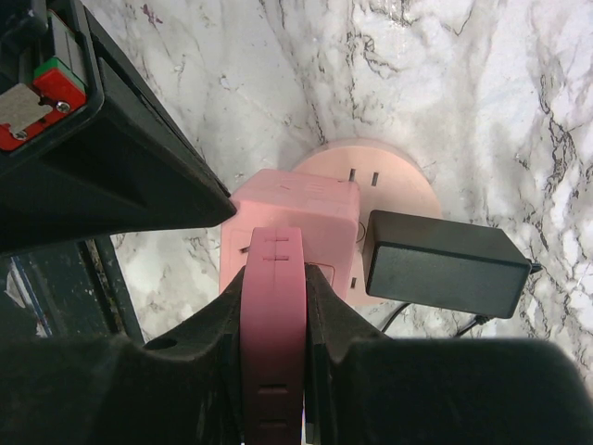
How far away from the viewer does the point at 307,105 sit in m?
0.220

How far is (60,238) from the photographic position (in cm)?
11.5

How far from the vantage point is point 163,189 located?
12.5 cm

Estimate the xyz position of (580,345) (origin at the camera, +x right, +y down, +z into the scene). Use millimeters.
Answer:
(193, 83, 247)

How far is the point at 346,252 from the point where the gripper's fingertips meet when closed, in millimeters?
28

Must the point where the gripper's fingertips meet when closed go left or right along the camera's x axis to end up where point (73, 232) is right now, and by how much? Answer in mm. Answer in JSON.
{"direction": "left", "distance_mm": 68}

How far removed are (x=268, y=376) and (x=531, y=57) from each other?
21.1cm

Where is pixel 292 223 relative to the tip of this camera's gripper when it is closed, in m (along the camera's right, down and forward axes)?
(0.003, -0.020, 0.006)

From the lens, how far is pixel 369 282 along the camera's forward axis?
173mm

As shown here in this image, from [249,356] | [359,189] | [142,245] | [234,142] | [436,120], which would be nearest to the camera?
[249,356]

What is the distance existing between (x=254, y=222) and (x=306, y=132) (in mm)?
93

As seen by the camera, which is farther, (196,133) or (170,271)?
(170,271)

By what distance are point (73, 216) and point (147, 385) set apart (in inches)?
4.01

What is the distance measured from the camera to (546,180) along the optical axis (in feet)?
0.701

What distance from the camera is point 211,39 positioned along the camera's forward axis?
21.6 centimetres

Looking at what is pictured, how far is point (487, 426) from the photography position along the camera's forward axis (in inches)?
1.16

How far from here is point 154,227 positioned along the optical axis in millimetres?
136

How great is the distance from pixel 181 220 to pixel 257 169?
0.107 metres

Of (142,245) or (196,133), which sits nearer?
(196,133)

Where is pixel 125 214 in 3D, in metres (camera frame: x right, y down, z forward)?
(-0.060, -0.004, 0.125)

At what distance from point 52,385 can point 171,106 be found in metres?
0.229

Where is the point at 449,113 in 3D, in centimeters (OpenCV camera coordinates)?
(8.7, -6.5, 20.9)

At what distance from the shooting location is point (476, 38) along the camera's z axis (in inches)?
7.65

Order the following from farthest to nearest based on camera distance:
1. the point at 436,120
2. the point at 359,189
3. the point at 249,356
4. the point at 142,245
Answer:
the point at 142,245 → the point at 436,120 → the point at 359,189 → the point at 249,356

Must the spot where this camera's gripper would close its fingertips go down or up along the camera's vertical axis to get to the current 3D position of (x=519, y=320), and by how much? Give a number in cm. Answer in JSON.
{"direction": "down", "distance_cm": 4.6}

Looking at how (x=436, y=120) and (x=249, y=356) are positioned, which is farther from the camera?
(x=436, y=120)

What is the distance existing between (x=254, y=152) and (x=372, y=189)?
0.082 m
